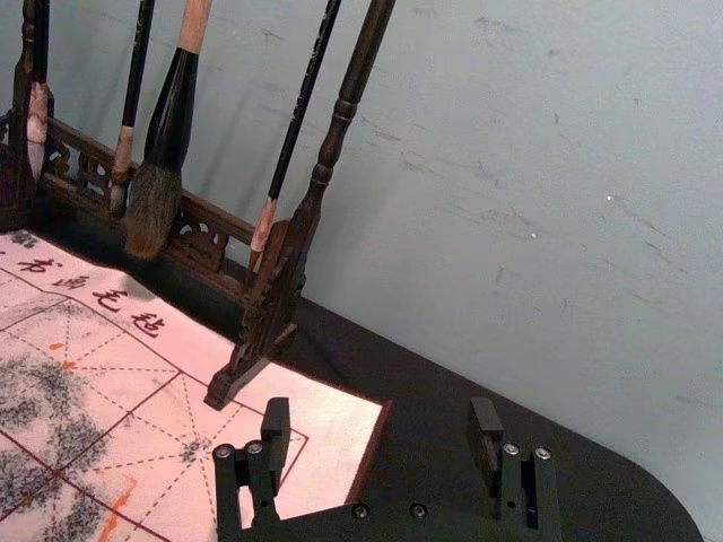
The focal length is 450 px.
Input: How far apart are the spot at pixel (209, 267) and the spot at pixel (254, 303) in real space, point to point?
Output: around 2.6 in
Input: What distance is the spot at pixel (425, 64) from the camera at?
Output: around 14.1 in
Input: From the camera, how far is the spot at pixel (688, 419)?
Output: around 15.5 in
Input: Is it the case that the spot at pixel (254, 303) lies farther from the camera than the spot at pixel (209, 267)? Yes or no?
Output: no
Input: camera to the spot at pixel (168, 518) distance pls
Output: around 8.8 in
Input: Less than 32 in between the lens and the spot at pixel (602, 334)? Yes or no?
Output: yes
